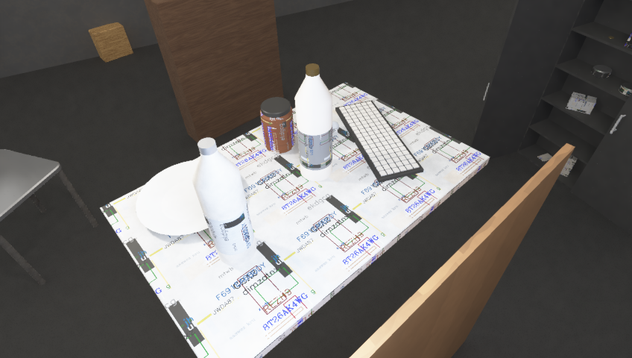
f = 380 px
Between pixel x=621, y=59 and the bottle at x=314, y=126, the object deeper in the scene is pixel x=621, y=59.
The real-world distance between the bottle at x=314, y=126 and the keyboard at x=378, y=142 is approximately 11 in.
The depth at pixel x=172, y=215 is 38 in.
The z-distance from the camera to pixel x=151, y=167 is 99 in.
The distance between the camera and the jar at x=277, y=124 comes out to 41 in.
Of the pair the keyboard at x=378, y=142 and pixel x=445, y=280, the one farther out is the keyboard at x=378, y=142.
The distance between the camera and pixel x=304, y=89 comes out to 34 in.
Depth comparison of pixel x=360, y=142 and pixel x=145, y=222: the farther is pixel x=360, y=142.
